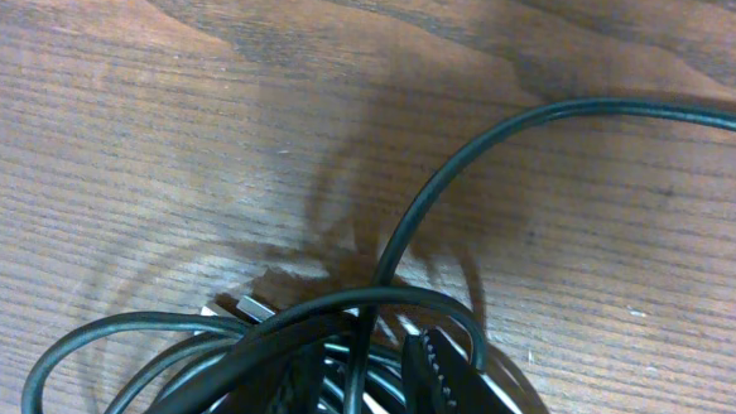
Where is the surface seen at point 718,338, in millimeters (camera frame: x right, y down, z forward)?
(101, 38, 118)

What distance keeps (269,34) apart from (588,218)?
4.13 inches

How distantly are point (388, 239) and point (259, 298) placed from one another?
0.148 ft

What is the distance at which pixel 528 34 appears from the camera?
0.111 metres

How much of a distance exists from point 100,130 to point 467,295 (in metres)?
0.124

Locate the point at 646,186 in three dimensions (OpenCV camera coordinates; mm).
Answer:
(77, -6, 113)

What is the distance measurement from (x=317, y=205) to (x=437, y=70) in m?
0.052

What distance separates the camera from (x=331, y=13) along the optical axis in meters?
0.115

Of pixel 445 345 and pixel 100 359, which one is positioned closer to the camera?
pixel 445 345

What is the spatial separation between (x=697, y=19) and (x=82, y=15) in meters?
0.172

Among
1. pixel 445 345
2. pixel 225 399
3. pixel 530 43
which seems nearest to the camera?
pixel 225 399

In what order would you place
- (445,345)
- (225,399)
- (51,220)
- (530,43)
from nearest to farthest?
(225,399), (445,345), (530,43), (51,220)

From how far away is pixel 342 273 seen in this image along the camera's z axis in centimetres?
12.5

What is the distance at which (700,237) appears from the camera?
11.4cm

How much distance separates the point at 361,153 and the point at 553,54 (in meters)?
0.058

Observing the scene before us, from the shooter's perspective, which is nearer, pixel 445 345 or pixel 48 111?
pixel 445 345

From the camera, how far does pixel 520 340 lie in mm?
123

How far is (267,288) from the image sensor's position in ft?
0.421

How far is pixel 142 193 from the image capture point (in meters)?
0.128

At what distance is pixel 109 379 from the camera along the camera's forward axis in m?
0.139

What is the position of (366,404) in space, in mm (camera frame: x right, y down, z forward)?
(0, 59, 122)

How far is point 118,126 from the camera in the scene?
0.412 feet

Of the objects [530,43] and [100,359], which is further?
[100,359]
